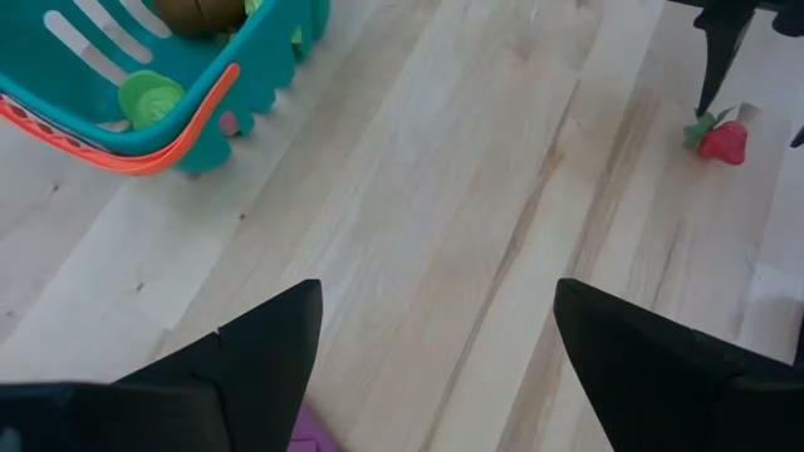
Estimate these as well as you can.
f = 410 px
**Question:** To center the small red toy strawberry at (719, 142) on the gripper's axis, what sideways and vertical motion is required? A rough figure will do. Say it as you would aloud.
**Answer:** Two hundred forty-three millimetres to the right and eleven millimetres up

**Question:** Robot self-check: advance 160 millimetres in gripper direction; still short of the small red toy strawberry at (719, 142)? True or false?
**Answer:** True

